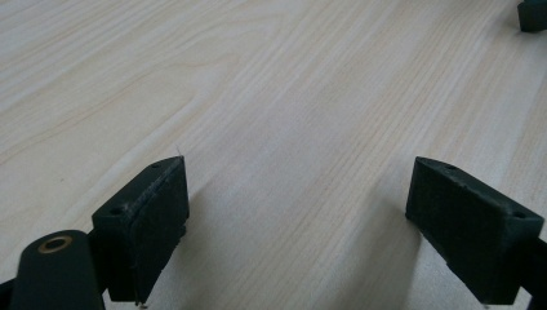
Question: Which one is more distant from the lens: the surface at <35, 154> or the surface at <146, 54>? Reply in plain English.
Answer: Of the pair the surface at <35, 154> and the surface at <146, 54>, the one farther out is the surface at <146, 54>.

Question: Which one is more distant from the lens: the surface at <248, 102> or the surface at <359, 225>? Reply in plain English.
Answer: Of the pair the surface at <248, 102> and the surface at <359, 225>, the one farther out is the surface at <248, 102>.

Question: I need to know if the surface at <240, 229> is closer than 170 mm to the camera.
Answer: yes

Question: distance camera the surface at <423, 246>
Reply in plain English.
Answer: The picture puts the surface at <423, 246> at a depth of 96 mm.

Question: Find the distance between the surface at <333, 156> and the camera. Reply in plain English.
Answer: Relative to the camera, the surface at <333, 156> sits at a depth of 113 mm.

